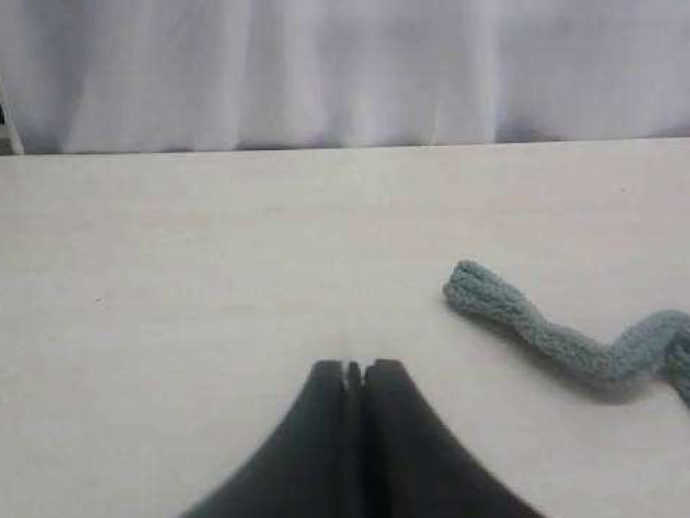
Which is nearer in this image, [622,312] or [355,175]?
[622,312]

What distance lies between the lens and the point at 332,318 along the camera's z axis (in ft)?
1.508

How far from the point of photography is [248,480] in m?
0.078

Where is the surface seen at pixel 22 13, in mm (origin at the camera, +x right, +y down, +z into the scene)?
(-273, -208, 610)

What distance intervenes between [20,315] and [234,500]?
437mm

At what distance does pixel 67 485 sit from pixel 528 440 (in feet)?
0.761

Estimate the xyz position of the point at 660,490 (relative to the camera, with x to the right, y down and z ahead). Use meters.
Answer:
(0.154, 0.113, 0.343)

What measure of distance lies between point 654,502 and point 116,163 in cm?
52.5

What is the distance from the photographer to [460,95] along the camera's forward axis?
2.218ft

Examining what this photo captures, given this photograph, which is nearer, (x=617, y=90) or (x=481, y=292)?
(x=481, y=292)

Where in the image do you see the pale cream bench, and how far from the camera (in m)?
(168,258), 0.521 m

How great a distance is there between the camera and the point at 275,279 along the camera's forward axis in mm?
498

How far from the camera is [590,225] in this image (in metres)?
0.563

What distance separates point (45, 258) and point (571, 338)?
370 millimetres

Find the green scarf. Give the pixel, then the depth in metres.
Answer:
(597,352), 0.400 metres

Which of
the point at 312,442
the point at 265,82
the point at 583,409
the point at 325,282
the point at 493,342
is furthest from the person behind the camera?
the point at 265,82

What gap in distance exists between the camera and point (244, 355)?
42.9 cm

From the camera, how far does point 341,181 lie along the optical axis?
63.2 centimetres

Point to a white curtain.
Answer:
[384, 46]

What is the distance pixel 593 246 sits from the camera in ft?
1.755
